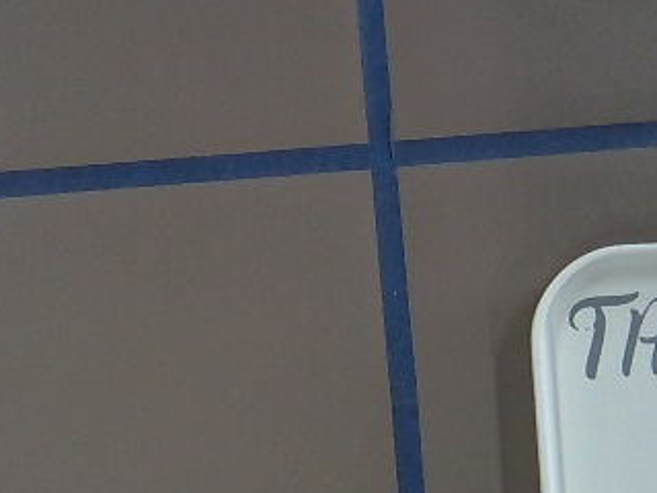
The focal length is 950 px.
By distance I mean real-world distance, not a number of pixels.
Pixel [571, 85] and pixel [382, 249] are 9.5 centimeters apart.
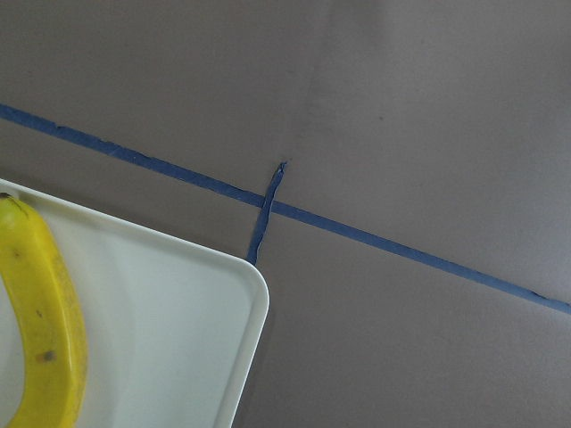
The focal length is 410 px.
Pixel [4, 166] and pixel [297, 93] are 23.1 centimeters apart.
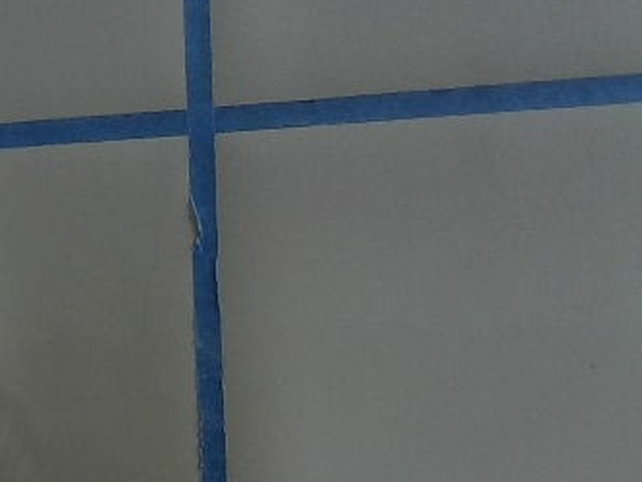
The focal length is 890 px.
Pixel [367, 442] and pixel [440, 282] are 6.4 centimeters apart.
